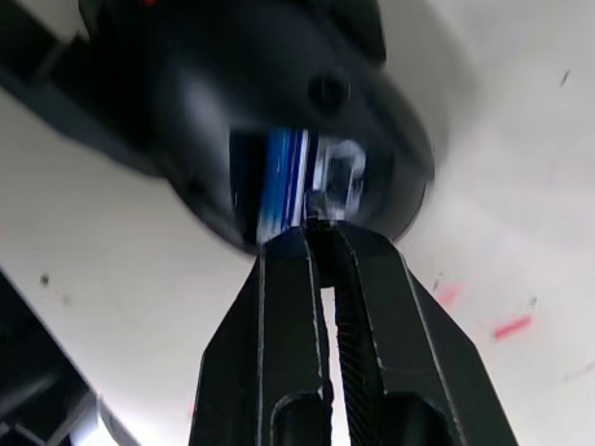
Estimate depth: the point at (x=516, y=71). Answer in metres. 0.128 m.
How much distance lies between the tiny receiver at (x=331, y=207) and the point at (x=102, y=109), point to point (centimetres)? 6.3 cm.
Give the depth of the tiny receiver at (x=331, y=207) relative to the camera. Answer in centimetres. 12.3 cm.
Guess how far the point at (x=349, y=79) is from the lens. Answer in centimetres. 11.2 cm.
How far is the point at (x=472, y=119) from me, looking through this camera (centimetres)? 13.4 cm.
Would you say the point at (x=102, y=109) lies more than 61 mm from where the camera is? Yes.
